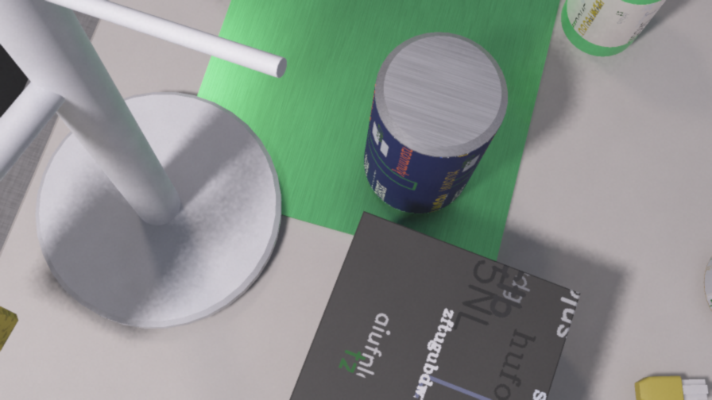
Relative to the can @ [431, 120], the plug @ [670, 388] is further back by 8.1 centimeters.
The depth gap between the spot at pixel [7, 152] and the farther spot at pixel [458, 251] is 13.9 centimeters.
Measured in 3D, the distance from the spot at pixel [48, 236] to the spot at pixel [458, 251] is 24.2 centimeters.
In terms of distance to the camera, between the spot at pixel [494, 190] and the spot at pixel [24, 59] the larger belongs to the spot at pixel [494, 190].
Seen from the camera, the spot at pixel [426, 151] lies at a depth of 43.5 centimeters.
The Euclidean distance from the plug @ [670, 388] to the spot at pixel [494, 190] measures 15.4 centimeters.
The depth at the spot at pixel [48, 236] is 52.3 centimeters.
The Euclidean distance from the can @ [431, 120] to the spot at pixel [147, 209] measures 16.6 centimeters.
